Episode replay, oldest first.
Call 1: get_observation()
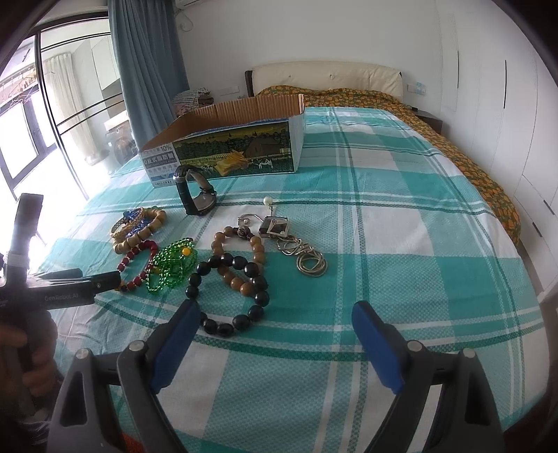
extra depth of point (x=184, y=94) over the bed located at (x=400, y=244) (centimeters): 174.7
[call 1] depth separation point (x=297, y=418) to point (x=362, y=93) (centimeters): 155.9
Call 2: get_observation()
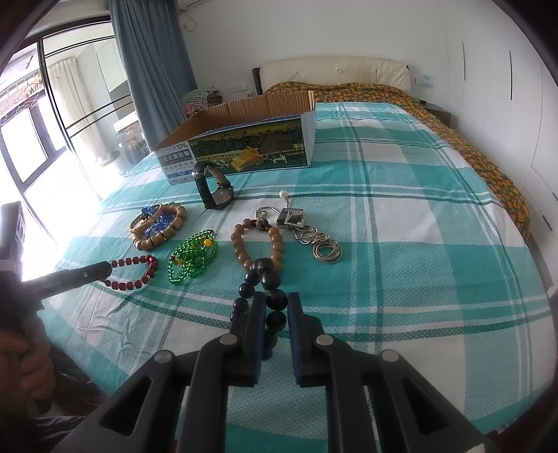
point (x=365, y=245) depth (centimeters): 19.3
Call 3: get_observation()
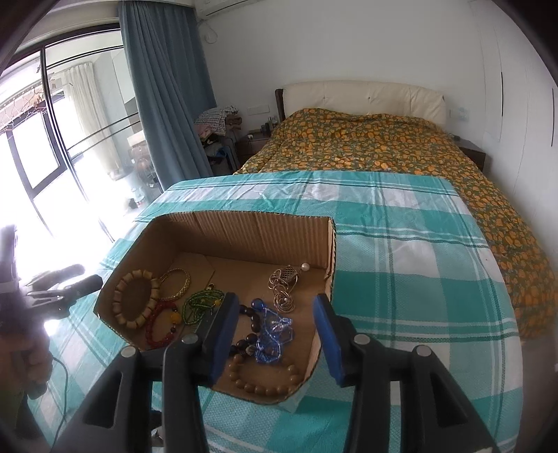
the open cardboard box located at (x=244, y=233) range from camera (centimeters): 29.2
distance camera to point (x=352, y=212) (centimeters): 38.2
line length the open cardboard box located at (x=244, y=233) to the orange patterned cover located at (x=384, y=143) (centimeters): 160.0
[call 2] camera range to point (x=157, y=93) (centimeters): 136.5
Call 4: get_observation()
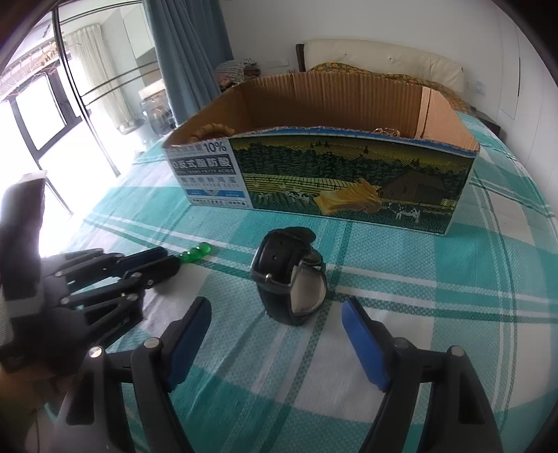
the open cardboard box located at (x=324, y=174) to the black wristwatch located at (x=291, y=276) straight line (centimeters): 9.5
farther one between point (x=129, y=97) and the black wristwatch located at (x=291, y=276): point (x=129, y=97)
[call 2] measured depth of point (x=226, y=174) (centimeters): 34.8
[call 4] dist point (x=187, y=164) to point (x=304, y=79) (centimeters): 21.1
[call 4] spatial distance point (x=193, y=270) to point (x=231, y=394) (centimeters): 10.7
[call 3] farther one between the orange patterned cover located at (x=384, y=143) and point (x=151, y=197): point (x=151, y=197)
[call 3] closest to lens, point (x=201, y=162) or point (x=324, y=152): point (x=324, y=152)
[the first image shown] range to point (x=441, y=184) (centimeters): 24.6
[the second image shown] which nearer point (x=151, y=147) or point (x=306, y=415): point (x=306, y=415)
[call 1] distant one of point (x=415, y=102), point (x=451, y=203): point (x=415, y=102)
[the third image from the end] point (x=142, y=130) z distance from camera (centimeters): 144.9
